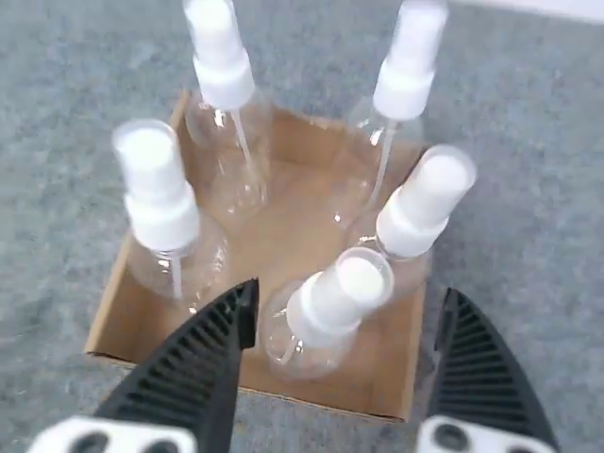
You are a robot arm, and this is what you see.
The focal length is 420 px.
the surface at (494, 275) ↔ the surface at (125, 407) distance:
276 mm
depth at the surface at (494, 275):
303 mm
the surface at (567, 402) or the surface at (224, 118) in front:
The surface at (224, 118)
